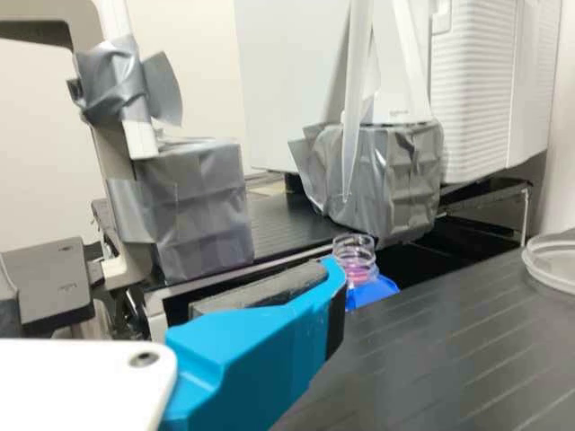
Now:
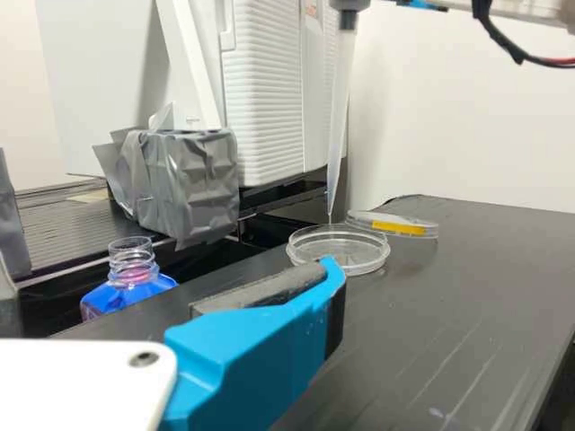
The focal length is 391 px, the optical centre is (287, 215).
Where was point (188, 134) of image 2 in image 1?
[392, 127]
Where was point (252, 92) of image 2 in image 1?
[464, 78]
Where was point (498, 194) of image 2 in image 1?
out of view
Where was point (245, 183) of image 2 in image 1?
[446, 180]
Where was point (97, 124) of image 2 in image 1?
[284, 120]
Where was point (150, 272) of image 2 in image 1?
[370, 273]
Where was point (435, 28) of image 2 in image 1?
out of view
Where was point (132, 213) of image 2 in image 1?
[322, 208]
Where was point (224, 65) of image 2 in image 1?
[433, 50]
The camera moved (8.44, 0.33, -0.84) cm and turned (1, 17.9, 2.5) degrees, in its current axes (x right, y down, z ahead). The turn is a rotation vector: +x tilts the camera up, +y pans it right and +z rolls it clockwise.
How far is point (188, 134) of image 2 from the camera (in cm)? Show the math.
Match in image 1: (392, 127)
Lens distortion: small
Corrected for the turn = (392, 127) rotated by (-1, -17.9, -2.5) degrees = (264, 135)
Parallax in x = 264 - 188 = 76 px
Pixels from centre = 264 - 287 = -23 px
Depth = (focal length * move right - pixels from centre * move ahead) / parallax = (391 * 8.44 - (-23) * (-0.84)) / 76 = (3300.04 - 19.32) / 76 = 3280.72 / 76 = 43.2 cm
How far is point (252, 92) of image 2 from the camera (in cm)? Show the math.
Match in image 1: (464, 78)
Lens distortion: small
Corrected for the turn = (464, 78) rotated by (-1, -17.9, -2.5) degrees = (325, 92)
Parallax in x = 325 - 252 = 73 px
Pixels from centre = 325 - 287 = 38 px
Depth = (focal length * move right - pixels from centre * move ahead) / parallax = (391 * 8.44 - 38 * (-0.84)) / 73 = (3300.04 - (-31.92)) / 73 = 3331.96 / 73 = 45.6 cm
